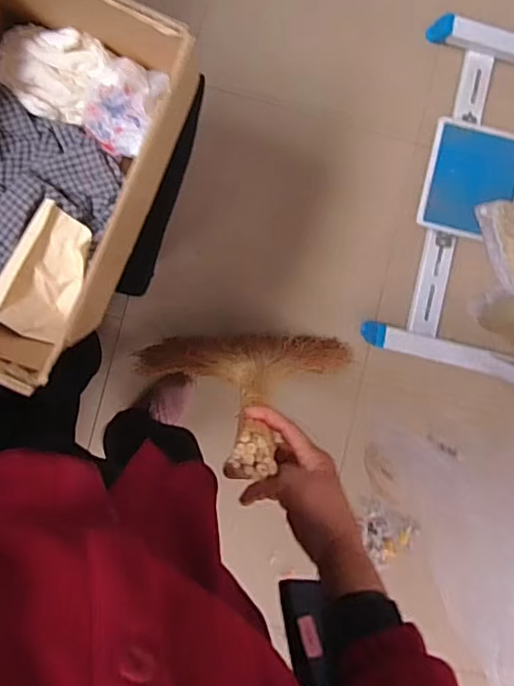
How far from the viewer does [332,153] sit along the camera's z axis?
1248 mm

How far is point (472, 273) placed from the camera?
1326 millimetres

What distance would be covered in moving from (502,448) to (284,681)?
0.76 metres

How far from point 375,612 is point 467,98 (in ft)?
3.81

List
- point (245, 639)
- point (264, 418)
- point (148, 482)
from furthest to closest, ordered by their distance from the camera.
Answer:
point (264, 418), point (148, 482), point (245, 639)

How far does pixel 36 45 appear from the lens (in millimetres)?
547

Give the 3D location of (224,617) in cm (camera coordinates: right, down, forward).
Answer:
(-2.6, 14.8, 36.7)

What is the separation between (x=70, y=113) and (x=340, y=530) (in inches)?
21.43

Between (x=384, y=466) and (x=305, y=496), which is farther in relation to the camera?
(x=384, y=466)

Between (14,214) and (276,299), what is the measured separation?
31.87 inches

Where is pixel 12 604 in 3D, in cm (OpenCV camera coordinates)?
(-10.8, 10.5, 25.0)

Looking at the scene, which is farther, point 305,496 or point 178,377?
point 178,377

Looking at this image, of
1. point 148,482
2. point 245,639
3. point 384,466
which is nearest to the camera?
point 245,639

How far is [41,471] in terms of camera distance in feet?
1.57

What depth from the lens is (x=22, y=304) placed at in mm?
586

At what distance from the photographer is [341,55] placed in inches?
45.70

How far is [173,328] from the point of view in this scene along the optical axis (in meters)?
1.25

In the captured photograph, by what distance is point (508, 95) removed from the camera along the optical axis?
4.153 ft

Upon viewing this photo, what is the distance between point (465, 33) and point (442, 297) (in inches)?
24.40

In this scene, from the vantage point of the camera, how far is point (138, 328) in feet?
4.00

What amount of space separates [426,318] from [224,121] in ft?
2.19

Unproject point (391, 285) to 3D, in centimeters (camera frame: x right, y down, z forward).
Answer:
(30.9, -16.4, 134.1)

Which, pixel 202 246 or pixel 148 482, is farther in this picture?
pixel 202 246
